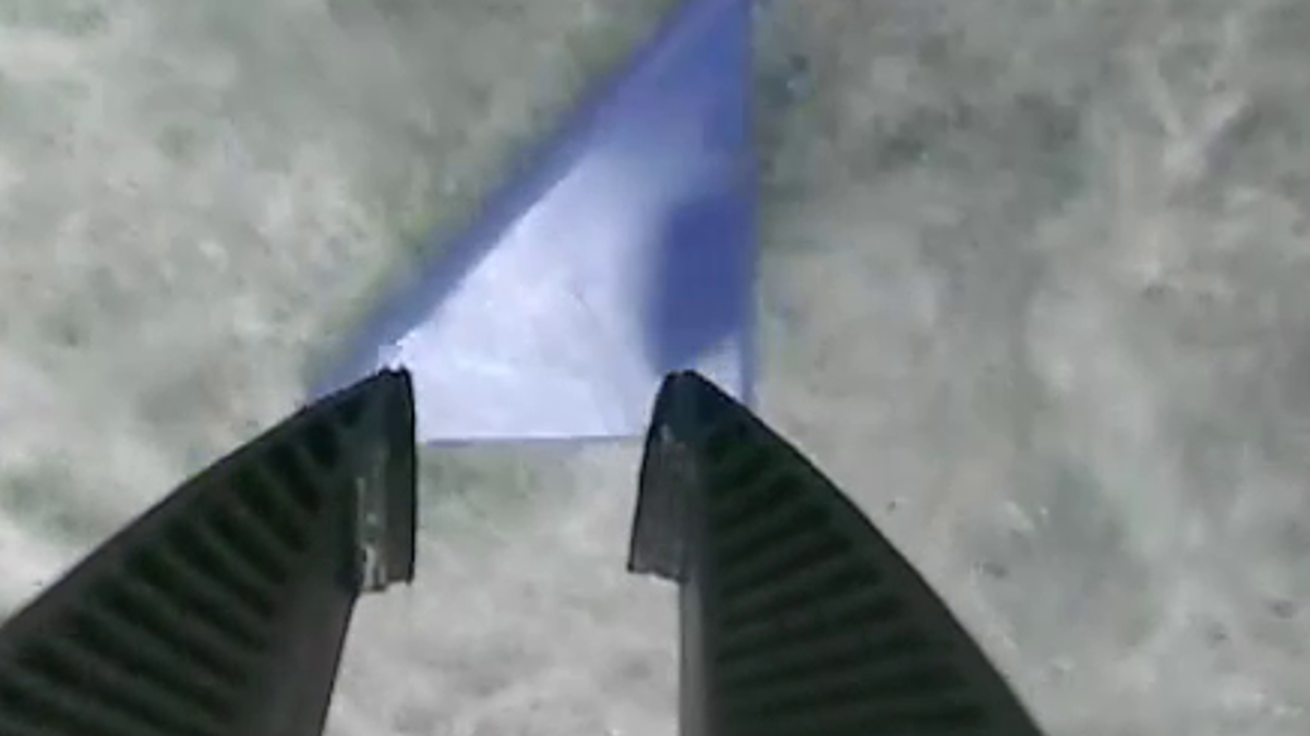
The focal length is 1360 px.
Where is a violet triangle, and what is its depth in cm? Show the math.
Position in the image: (596, 247)
Opposite edges: (520, 169), (747, 392)
Size in the image = √((747 − 520)² + (392 − 169)²) = 318 px
Real size ≈ 3.3 cm
Distance from the camera = focal length × real size ÷ size in the image = 1360 × 3.3 ÷ 318 = 14.1 cm
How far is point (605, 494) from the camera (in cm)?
14.8
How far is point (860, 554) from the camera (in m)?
0.101
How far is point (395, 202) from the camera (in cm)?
13.9
